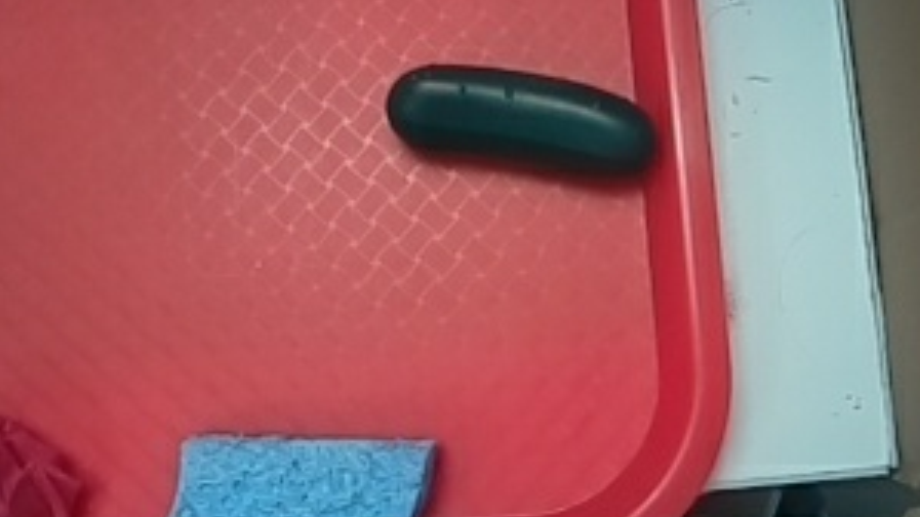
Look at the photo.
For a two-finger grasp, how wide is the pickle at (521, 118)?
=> My estimate is 2.7 cm.
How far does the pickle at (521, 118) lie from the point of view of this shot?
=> The pickle at (521, 118) sits about 27.4 cm away.
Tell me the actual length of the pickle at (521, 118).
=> I'd put the pickle at (521, 118) at 7.3 cm.
